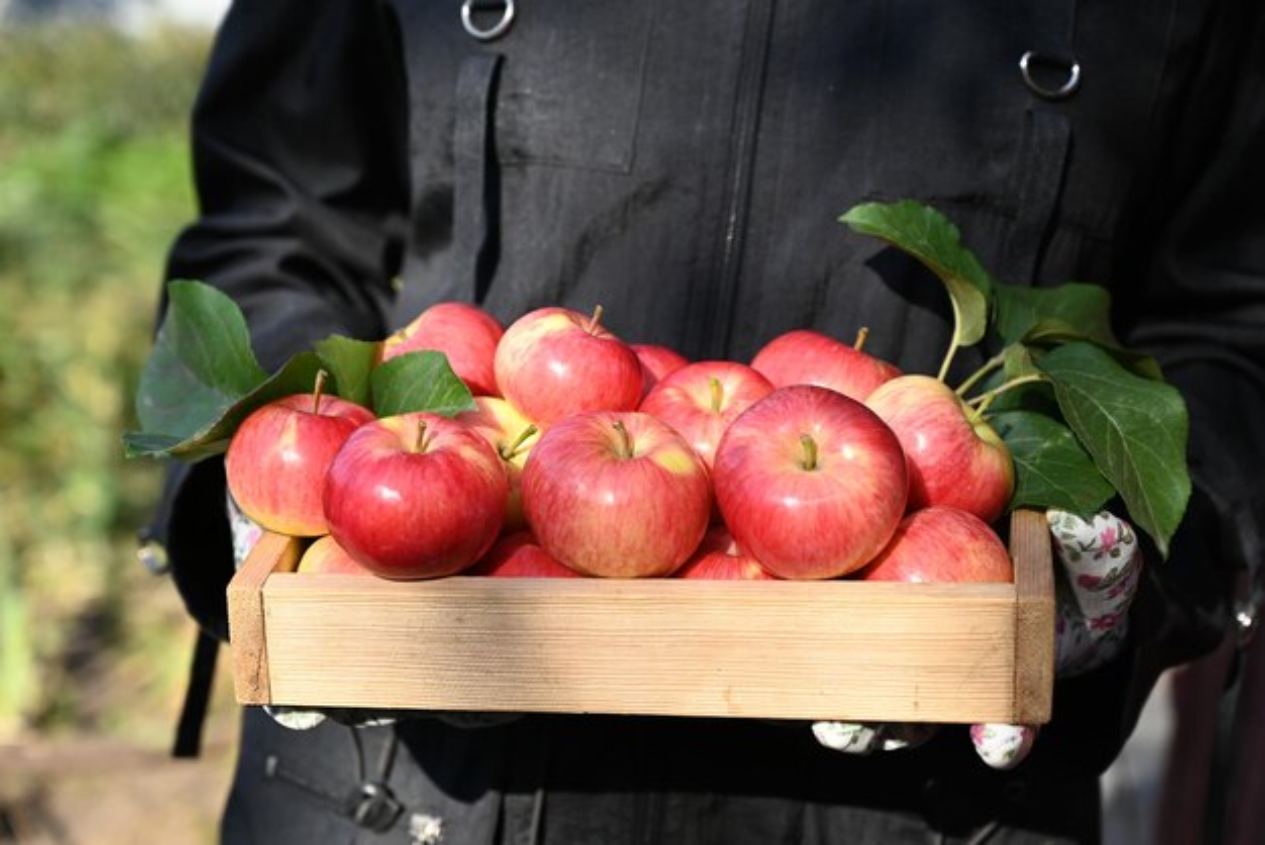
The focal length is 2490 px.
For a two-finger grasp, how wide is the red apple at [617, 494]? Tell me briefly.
Looks like 7.4 cm.
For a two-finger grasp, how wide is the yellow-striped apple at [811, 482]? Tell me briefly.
Looks like 7.3 cm.
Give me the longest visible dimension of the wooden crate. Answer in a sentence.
I'd put the wooden crate at 30.4 cm.
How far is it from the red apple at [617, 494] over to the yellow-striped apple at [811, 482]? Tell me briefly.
Roughly 7.6 cm in a straight line.
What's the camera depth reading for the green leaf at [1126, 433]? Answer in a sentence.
It's roughly 100.5 cm from the lens.
